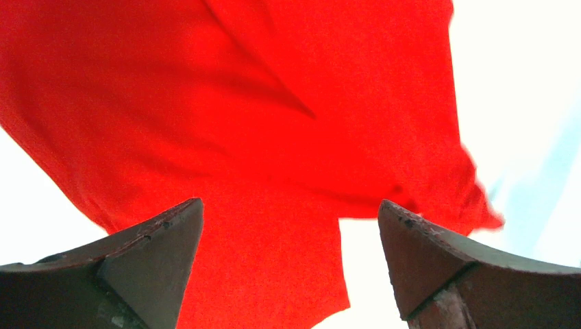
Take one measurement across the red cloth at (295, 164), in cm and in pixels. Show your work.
Physical size ≈ 38.5 cm
Opposite edges: (38, 164), (473, 164)
Apparent size = 473 − 38 = 435 px
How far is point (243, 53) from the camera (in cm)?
21.2
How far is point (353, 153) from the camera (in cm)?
26.7
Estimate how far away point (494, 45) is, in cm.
28.4
